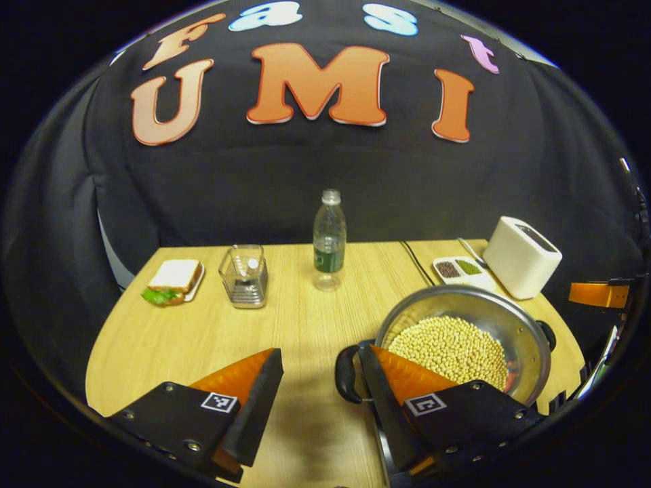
Query: Is it wrong to say the bottle @ (331, 226) isn't to the right of the sandwich?
Result: yes
Query: Suppose a robot drags the sandwich a little to the right. Relative to the image, is that toward the centre or away from the centre?
Result: toward the centre
